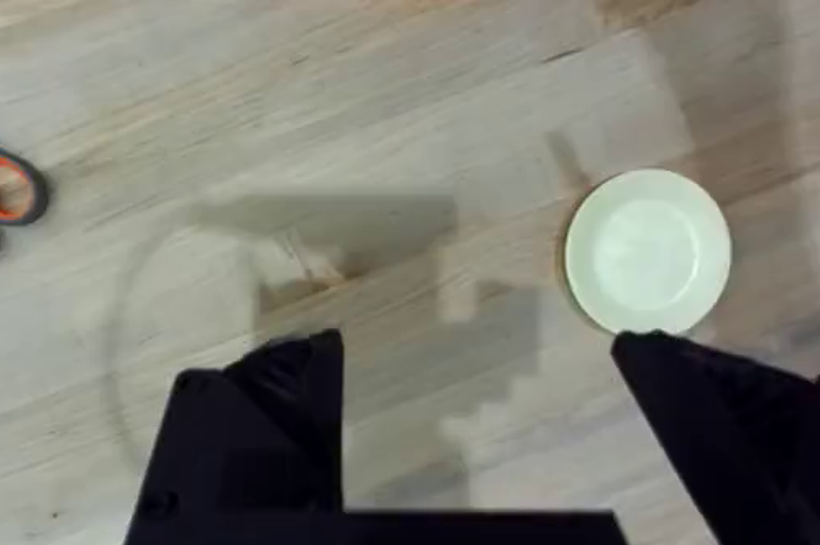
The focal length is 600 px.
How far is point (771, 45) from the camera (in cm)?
41.1
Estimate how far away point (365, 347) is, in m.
0.404
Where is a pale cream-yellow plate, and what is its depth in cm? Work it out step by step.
Location: (648, 251)
Endpoints: (561, 251), (732, 251)
Size in pixels = 732 - 561 = 171 px
Physical size ≈ 11.8 cm
Distance = focal length * physical size / size in pixels = 600 * 11.8 / 171 = 41.4 cm
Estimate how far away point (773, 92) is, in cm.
41.3
